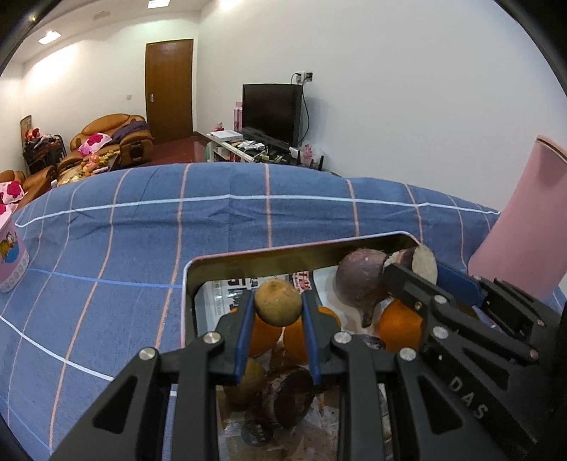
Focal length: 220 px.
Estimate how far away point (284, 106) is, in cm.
127.5
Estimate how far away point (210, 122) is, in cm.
291.0
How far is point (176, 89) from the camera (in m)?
2.91
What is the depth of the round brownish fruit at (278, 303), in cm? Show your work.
True size: about 2.5 cm
Edges: (260, 285), (295, 320)
Size in pixels = sqrt((295 - 260)^2 + (320 - 285)^2) = 49 px
Distance = focal length * true size / size in pixels = 220 * 2.5 / 49 = 11.2 cm
